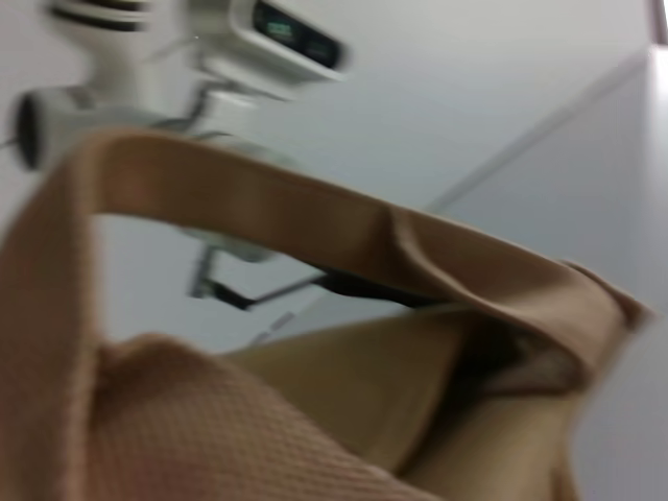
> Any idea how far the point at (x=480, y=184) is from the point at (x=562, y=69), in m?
0.237 metres
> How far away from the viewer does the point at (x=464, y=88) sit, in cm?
98.0 centimetres
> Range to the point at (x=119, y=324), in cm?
87.1 centimetres
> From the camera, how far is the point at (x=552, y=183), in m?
0.945 metres
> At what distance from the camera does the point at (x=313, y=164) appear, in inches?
36.0 inches
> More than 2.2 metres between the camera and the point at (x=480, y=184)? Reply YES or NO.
NO
